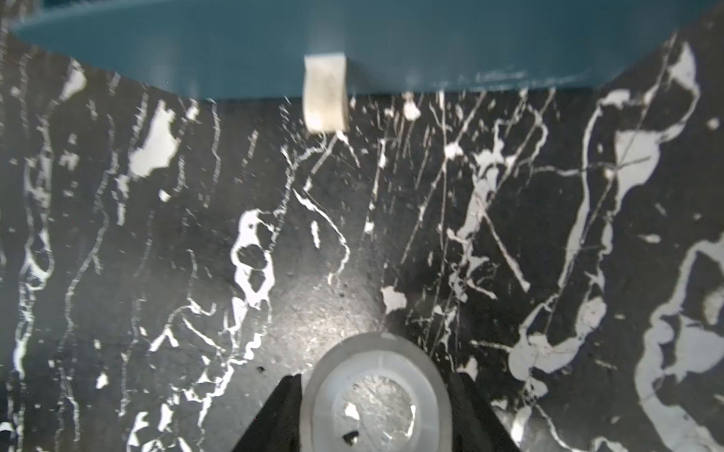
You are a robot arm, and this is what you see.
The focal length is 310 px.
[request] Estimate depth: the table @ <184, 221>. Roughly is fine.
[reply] About 0.17 metres.
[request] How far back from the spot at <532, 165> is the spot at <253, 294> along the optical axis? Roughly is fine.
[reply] About 0.04 metres.
